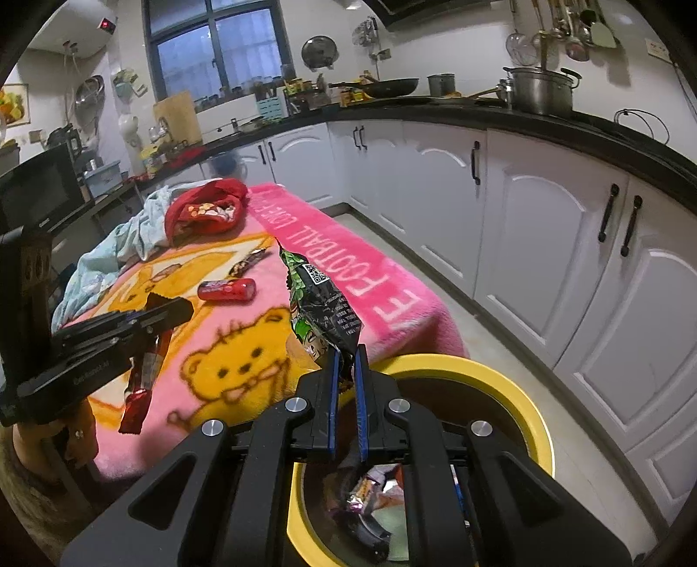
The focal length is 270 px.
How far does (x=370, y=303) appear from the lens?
0.309 m

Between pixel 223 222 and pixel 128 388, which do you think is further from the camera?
pixel 223 222

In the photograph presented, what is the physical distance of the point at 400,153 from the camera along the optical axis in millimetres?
952

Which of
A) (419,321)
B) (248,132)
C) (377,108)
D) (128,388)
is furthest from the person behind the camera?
(248,132)

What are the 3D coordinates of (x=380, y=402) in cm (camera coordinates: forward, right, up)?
(8.3, 1.1, -3.9)

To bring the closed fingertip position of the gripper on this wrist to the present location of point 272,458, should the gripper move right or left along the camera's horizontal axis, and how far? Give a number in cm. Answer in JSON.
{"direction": "left", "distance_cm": 2.0}

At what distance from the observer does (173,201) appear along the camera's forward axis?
59.6 cm

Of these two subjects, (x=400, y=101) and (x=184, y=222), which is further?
(x=400, y=101)

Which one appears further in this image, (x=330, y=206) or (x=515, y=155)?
(x=330, y=206)

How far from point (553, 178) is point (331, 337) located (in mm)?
603

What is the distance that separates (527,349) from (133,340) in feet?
3.167

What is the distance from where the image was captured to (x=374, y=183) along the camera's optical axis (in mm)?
1272

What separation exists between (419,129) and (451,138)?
0.521 ft

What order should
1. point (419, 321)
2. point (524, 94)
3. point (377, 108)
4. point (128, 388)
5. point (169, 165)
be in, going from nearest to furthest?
point (128, 388) < point (419, 321) < point (524, 94) < point (377, 108) < point (169, 165)

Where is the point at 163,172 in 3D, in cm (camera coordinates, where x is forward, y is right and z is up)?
(120.3, -108.1, 67.1)

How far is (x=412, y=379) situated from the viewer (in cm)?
29.3

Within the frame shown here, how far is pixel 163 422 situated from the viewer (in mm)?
212

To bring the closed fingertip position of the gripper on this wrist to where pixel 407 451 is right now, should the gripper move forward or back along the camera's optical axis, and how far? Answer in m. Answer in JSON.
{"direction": "back", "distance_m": 0.064}

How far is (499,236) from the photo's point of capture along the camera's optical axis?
0.658 m

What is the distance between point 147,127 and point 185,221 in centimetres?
172.0

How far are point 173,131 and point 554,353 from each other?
2.455 m

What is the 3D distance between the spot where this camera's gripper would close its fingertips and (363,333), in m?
0.149

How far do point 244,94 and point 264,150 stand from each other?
2.546ft

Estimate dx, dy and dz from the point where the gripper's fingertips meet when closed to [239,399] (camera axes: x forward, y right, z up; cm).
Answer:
(10.3, -10.6, -7.4)

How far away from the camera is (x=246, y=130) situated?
161.6 cm

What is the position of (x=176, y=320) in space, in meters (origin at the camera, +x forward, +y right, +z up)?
(0.162, -0.121, -0.024)

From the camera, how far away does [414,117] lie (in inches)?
29.49
